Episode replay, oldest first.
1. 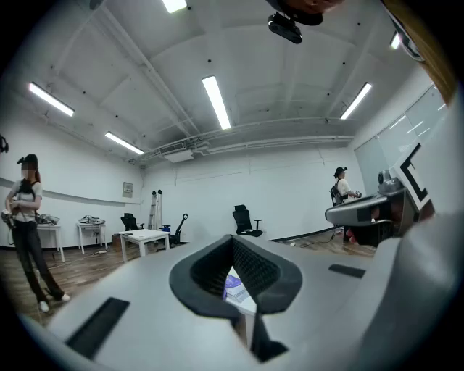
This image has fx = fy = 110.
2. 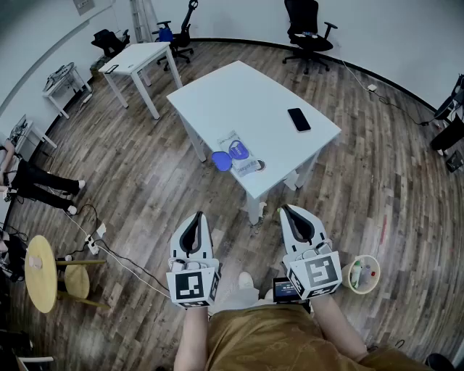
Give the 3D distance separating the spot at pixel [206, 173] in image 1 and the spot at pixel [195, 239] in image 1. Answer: 2.16 m
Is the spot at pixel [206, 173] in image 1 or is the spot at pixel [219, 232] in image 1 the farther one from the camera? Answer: the spot at pixel [206, 173] in image 1
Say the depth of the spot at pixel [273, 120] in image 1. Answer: 2.34 m
